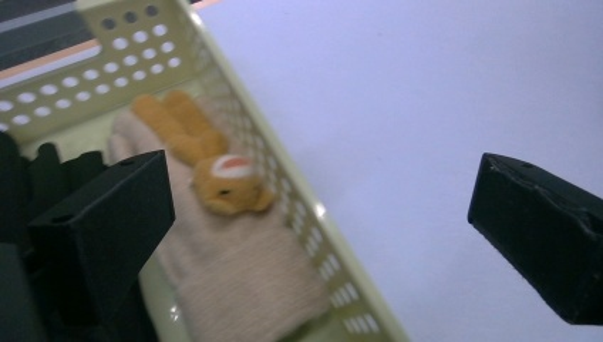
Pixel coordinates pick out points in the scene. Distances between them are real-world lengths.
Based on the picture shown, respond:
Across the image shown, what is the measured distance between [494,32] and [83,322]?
400 mm

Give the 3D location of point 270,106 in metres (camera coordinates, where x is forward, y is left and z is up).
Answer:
(0.268, 0.027, 0.056)

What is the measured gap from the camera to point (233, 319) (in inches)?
6.10

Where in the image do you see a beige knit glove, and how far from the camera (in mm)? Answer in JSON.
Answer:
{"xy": [235, 278], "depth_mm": 162}

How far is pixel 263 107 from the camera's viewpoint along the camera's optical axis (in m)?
0.27

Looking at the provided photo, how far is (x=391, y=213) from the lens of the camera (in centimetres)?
22.8

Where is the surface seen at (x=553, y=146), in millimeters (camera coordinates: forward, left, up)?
(261, -215, 21)

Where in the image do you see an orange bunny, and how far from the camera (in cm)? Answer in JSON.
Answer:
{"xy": [206, 161], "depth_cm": 18.0}

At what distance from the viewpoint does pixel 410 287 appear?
0.20 metres

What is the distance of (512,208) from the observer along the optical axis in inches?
2.96

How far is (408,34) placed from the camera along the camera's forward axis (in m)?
0.32

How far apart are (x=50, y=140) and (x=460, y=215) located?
0.32m

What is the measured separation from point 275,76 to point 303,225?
0.17 meters

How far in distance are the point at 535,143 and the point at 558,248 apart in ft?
0.82

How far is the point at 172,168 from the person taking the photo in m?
0.19

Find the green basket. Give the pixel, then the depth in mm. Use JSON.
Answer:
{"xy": [242, 128], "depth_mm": 194}

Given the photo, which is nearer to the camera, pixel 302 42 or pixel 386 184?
pixel 386 184

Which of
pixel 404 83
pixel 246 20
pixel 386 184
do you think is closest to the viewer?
pixel 386 184

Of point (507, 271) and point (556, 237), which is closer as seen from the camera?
point (556, 237)

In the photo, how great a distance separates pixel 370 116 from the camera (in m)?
0.27
